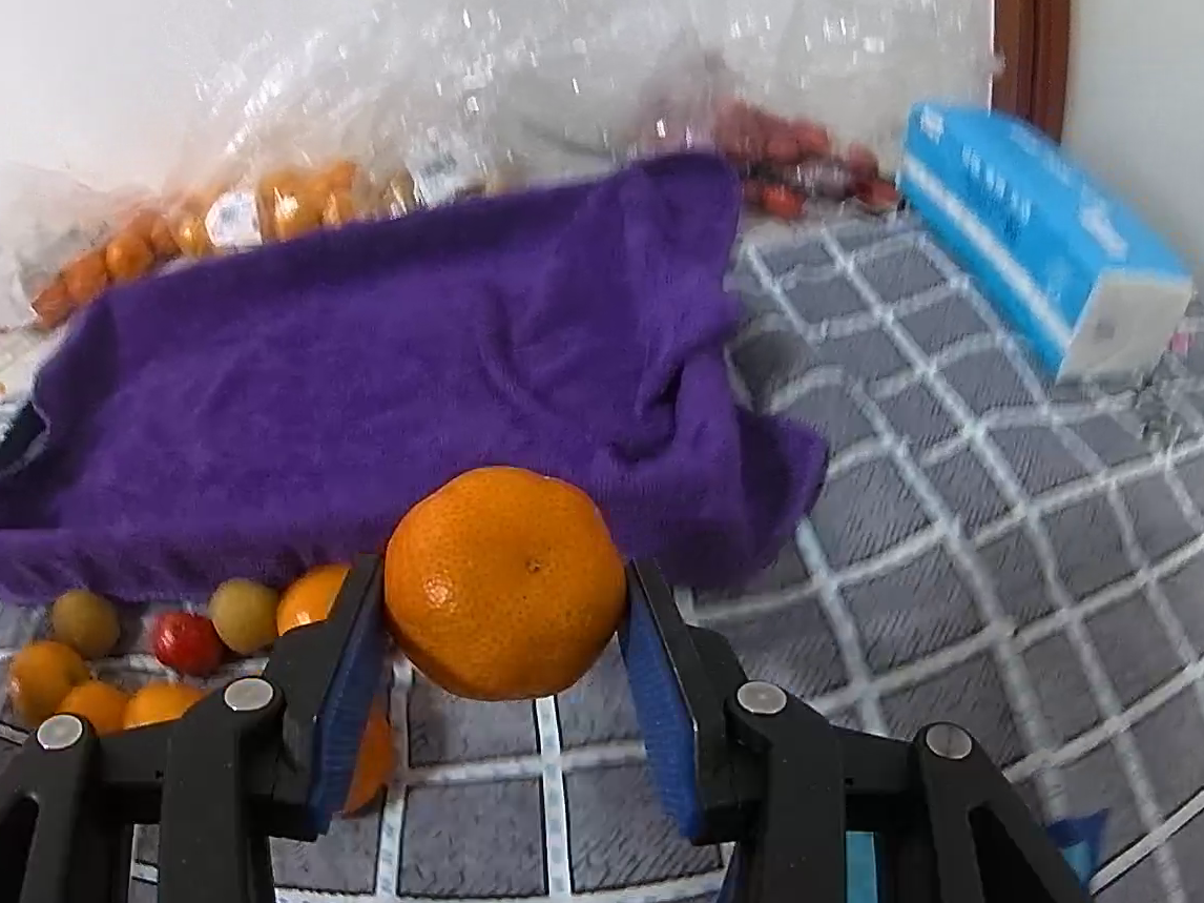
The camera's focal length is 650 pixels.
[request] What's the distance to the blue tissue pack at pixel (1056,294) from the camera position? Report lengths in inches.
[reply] 7.3in
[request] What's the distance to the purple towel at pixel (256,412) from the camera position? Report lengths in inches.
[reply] 11.1in
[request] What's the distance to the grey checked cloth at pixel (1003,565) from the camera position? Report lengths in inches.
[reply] 5.9in
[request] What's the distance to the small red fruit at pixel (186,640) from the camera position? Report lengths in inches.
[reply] 7.2in
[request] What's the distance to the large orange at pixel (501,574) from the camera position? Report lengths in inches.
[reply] 4.0in
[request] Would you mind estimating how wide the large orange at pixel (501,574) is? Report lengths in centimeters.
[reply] 4.1cm
